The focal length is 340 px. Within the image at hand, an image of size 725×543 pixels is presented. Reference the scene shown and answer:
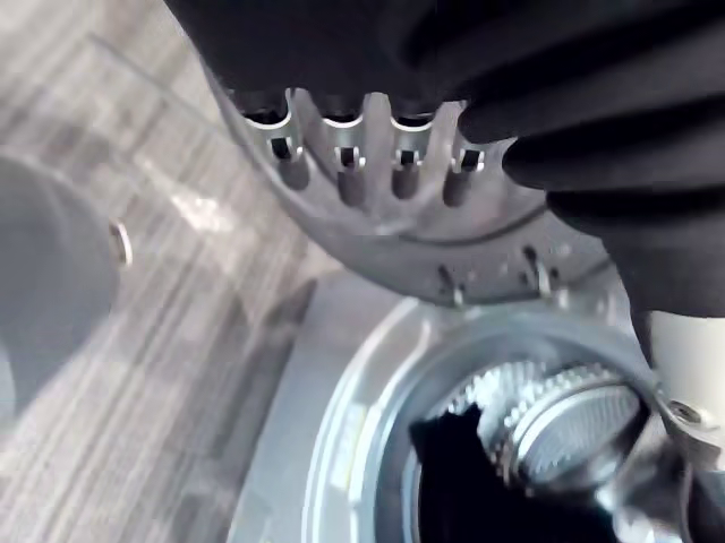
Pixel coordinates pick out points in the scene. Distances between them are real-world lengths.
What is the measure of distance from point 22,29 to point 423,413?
0.725m

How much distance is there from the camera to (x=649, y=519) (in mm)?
255

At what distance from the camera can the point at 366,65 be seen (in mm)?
72

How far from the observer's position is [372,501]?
365 mm

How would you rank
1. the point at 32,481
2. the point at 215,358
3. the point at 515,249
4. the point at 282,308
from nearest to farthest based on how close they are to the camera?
1. the point at 515,249
2. the point at 32,481
3. the point at 215,358
4. the point at 282,308

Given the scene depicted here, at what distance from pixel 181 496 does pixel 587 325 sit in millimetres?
579

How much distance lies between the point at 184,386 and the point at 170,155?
365 mm

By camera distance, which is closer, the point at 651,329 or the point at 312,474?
the point at 651,329

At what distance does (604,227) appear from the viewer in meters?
0.073

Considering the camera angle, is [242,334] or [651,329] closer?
[651,329]

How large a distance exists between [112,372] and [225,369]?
0.150 metres

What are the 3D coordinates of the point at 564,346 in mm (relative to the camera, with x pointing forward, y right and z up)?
(317, 176, -61)

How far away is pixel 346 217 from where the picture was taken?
0.353m

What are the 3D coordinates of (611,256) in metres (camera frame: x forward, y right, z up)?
(0.085, 0.058, 0.006)

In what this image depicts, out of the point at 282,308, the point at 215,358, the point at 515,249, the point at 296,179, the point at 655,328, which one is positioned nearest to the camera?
the point at 655,328

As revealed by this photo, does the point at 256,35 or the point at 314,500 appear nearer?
the point at 256,35

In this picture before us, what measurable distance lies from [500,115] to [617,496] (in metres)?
0.338

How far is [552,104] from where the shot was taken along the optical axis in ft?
0.198

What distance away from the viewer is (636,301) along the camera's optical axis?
96 mm

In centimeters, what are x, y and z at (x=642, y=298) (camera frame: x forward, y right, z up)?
(9.1, 7.1, -0.5)

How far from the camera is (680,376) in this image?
0.358 feet

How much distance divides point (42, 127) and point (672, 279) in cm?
66.2

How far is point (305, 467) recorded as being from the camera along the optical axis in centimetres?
45.1
